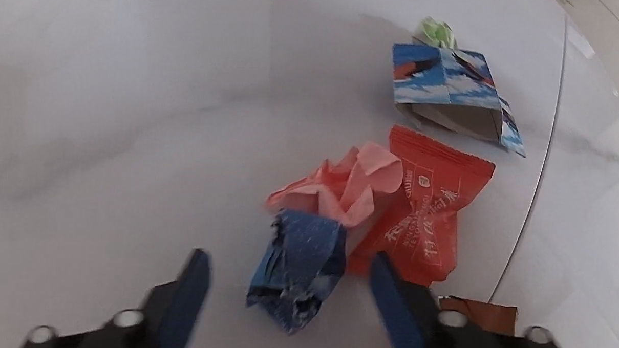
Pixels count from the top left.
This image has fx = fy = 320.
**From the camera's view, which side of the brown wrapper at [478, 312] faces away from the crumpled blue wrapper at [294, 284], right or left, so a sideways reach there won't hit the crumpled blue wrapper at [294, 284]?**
Right.

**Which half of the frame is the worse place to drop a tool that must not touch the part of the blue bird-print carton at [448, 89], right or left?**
Right.

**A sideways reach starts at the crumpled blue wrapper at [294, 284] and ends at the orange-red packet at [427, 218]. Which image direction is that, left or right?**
Right.

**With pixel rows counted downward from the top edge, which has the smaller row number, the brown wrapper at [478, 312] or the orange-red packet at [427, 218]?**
The orange-red packet.

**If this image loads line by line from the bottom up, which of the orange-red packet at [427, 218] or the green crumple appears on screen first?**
The orange-red packet.

